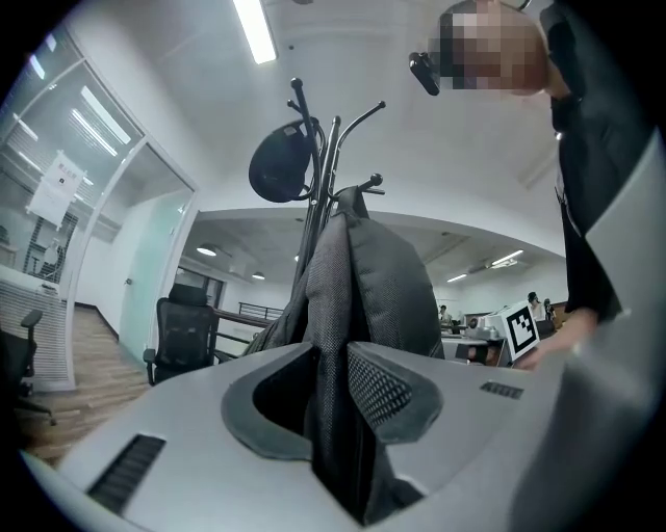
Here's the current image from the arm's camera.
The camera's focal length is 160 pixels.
* **depth to the spot at column 405, row 136:** 1.80 m
* **depth to the spot at column 461, row 194:** 1.56 m
* **depth to the spot at column 428, row 184:** 1.61 m
* **depth to the spot at column 413, row 152:** 1.77 m
